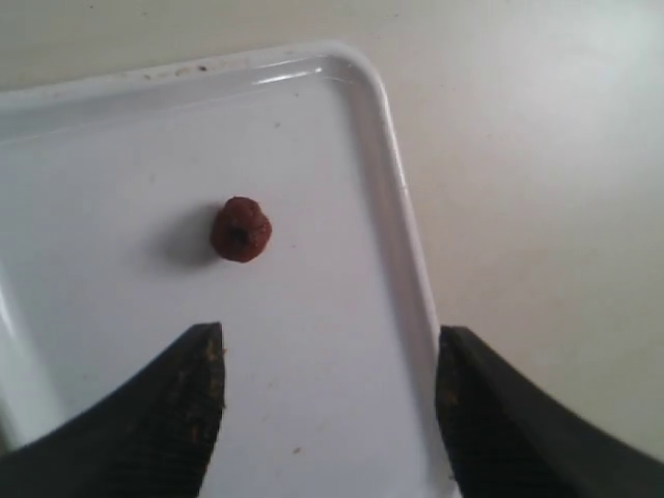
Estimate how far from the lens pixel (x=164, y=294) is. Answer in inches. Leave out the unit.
8.5

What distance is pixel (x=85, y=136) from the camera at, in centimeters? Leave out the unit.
19.8

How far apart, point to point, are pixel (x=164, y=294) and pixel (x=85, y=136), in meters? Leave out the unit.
0.070

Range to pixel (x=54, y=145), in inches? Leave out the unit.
7.6

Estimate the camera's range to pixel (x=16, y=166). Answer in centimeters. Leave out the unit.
18.8

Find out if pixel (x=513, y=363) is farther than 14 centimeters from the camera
yes

